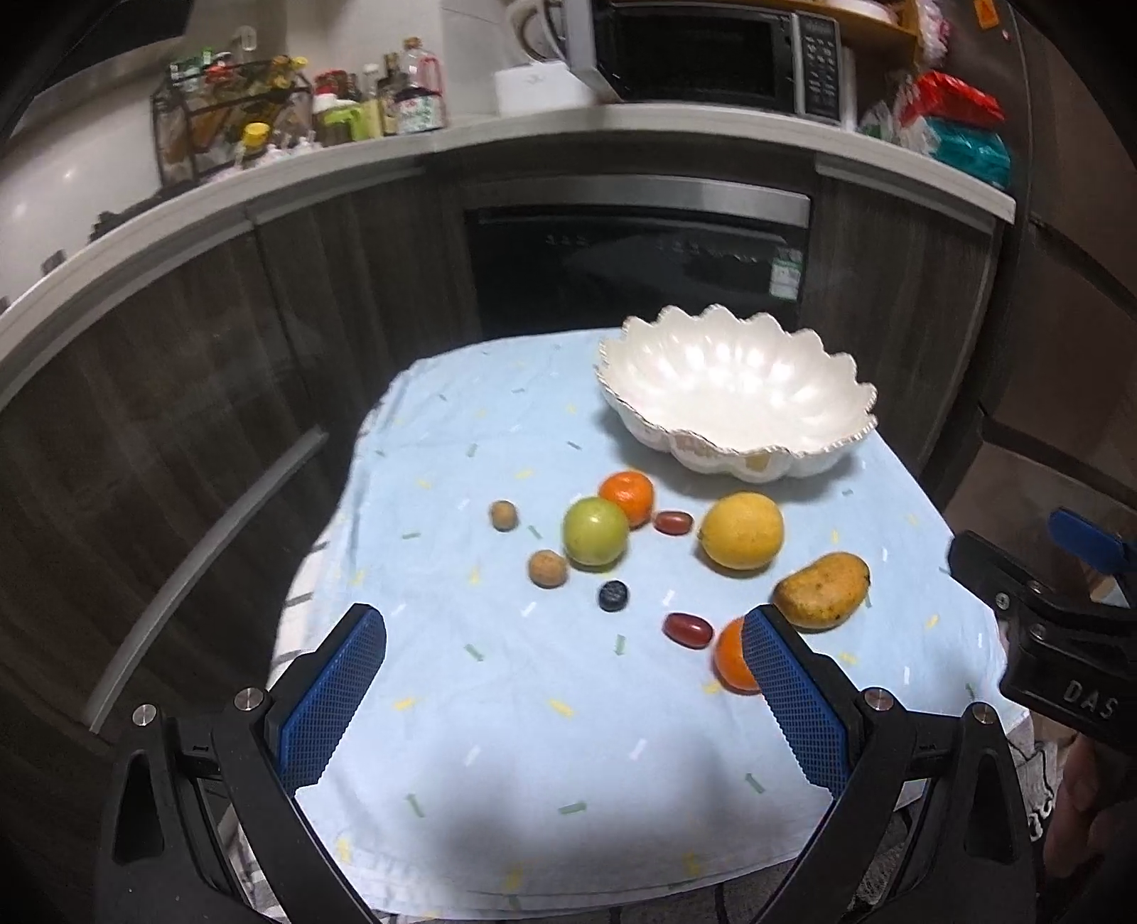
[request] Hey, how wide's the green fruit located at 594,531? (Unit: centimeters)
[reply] Close to 4.6 centimeters.
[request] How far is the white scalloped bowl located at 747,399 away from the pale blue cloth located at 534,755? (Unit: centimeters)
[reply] Close to 40.9 centimeters.
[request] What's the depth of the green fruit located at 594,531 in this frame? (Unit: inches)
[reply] About 11.6 inches.
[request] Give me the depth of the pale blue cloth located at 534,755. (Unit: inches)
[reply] Depth: 8.4 inches.
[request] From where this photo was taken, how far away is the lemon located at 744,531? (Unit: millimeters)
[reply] About 274 millimeters from the camera.
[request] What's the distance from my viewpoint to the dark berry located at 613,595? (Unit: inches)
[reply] Roughly 11.2 inches.
